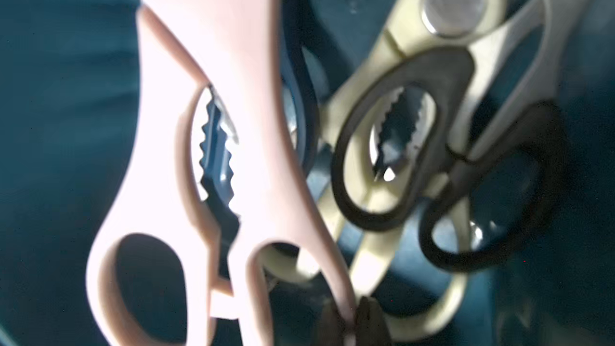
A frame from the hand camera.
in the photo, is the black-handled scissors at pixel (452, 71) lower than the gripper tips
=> No
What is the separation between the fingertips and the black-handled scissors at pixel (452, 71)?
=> Around 71 mm
